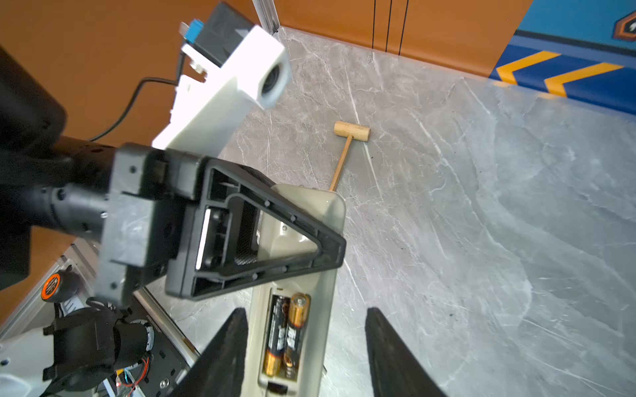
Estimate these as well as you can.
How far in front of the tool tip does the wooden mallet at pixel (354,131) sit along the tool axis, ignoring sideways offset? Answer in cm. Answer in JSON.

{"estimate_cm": 39.5}

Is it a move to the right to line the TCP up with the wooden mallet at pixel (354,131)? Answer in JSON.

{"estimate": true}

